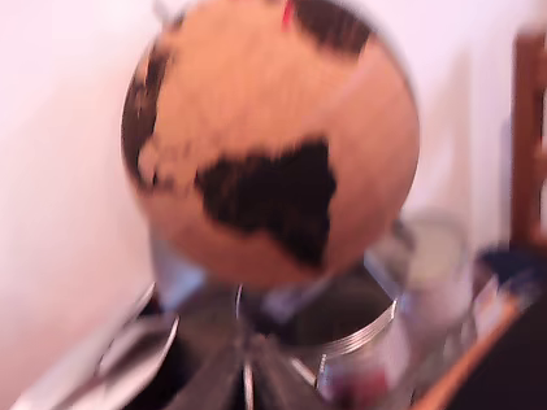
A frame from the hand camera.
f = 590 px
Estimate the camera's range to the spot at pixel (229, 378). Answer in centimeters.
10.7 cm
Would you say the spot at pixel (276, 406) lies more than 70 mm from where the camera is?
Yes
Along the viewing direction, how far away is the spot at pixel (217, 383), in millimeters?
105 mm
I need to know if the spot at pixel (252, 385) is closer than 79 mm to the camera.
No
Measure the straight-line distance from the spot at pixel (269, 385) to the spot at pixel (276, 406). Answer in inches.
0.3 in
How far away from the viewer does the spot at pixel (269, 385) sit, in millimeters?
104 mm
